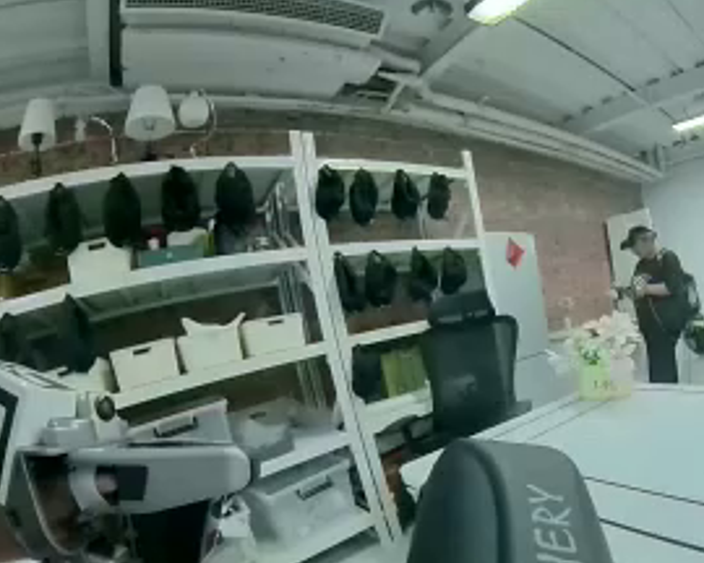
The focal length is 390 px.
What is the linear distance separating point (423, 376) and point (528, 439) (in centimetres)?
164.8

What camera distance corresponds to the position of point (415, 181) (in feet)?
7.520

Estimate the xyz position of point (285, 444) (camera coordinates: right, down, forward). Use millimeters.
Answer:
(-316, 670, 1687)

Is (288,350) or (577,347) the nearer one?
(577,347)

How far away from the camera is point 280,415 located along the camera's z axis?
1.714 meters

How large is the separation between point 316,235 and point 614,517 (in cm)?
173.3

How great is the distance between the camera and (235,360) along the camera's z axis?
5.797ft

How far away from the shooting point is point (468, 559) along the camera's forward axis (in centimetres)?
7.0

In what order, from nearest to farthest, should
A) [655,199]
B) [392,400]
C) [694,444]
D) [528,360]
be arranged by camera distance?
[694,444], [392,400], [528,360], [655,199]

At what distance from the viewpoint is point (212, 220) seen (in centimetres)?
195.8

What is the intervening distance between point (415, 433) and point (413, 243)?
3.179 ft

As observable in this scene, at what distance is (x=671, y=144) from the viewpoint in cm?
408.1

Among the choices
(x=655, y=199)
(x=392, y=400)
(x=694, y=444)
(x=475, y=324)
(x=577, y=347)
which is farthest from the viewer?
(x=655, y=199)

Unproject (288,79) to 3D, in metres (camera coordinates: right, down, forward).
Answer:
(-0.420, -1.160, 2.433)

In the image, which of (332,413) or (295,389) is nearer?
(332,413)

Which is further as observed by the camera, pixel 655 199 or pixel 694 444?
pixel 655 199

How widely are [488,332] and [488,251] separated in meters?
0.738

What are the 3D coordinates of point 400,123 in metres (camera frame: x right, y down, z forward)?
(0.300, -1.178, 3.053)

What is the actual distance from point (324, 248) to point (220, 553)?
1.345m

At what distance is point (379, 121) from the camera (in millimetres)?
2984

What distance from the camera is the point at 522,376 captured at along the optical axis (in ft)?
7.626

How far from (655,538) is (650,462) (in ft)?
0.553

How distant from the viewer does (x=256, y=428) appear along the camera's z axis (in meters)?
1.675
